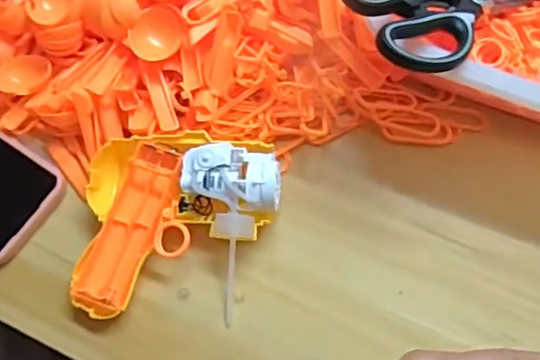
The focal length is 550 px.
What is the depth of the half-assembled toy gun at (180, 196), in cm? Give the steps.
Edge pixels: (85, 195), (281, 195)
True span: about 13.5 cm
Span in pixels = 281 - 85 = 196 px
Depth = focal length * true span / span in pixels = 550 * 13.5 / 196 = 37.9 cm
